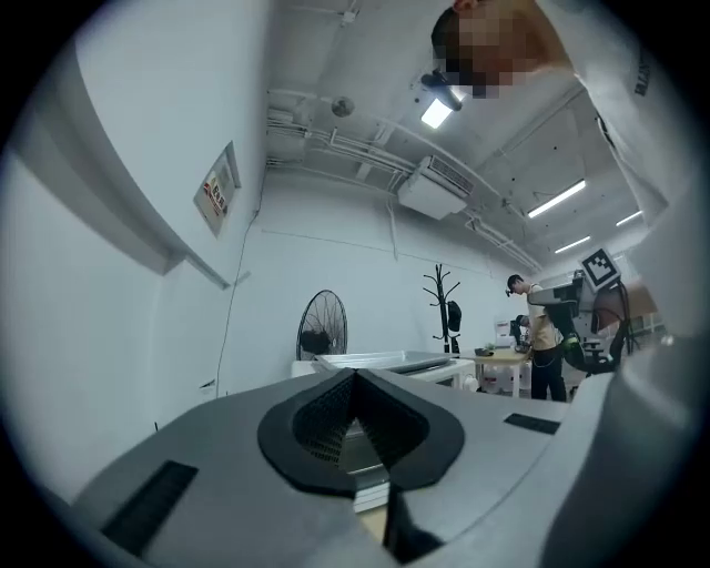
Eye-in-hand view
Prompt: Work out how far the surface at (x=464, y=214) is from the surface at (x=412, y=333).
Response: roughly 2.40 metres

Prompt: camera to the surface at (x=343, y=260) distance pls
Response: The depth is 1.85 metres.

Prompt: Can you estimate how far the surface at (x=343, y=260) is from the surface at (x=428, y=185)?
Response: Around 1.47 metres.

Prompt: How far away from the viewer does the surface at (x=348, y=243) sit?
Response: The depth is 1.94 metres.

Prompt: Which one's nearer, the surface at (x=464, y=214) or the surface at (x=493, y=161)?
Response: The surface at (x=493, y=161).

Prompt: Checking: how far is the surface at (x=493, y=161) from the surface at (x=348, y=243)?
Response: Straight line: 2.53 metres.

Prompt: Let me know the depth of the surface at (x=235, y=221).
Response: Somewhere near 1.22 metres.

Prompt: What's the z-distance of the surface at (x=428, y=185) from the camera?
Response: It's 1.88 metres away.

